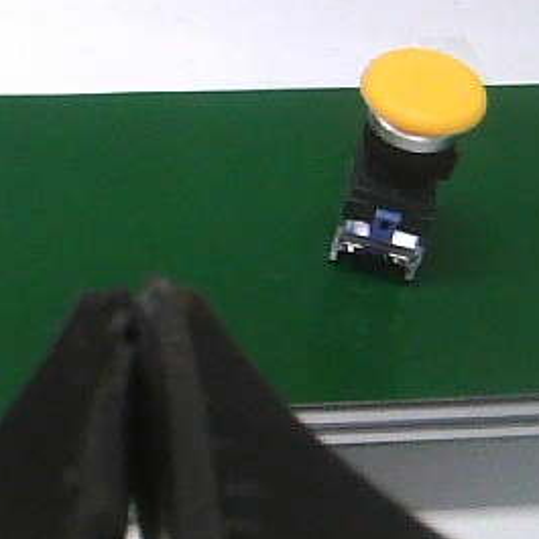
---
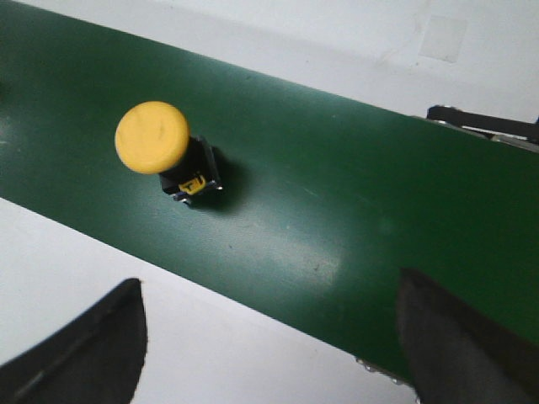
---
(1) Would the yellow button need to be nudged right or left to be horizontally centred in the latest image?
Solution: right
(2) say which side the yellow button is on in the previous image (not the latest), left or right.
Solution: right
